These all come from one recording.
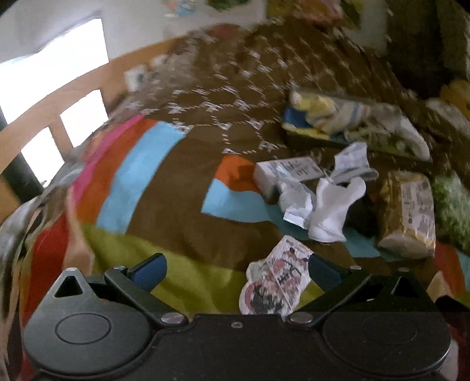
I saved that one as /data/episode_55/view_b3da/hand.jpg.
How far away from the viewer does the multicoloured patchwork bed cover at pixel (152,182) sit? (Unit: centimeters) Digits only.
26.3
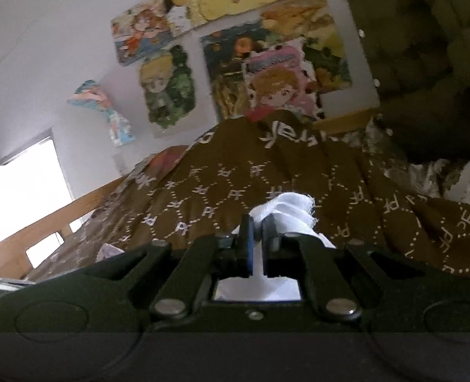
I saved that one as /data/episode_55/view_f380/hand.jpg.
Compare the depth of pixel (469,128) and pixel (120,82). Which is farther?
pixel (120,82)
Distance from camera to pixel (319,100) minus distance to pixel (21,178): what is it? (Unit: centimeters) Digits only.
-58.4
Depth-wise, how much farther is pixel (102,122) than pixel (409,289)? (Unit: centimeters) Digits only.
114.7
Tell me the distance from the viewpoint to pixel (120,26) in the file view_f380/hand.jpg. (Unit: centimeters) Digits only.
107.0
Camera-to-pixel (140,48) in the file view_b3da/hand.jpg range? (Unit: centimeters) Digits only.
53.1
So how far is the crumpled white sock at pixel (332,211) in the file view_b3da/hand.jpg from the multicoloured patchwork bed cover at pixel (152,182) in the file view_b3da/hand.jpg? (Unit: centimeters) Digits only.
23.1
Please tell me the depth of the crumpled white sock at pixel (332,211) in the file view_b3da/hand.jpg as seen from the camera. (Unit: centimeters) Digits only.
26.7
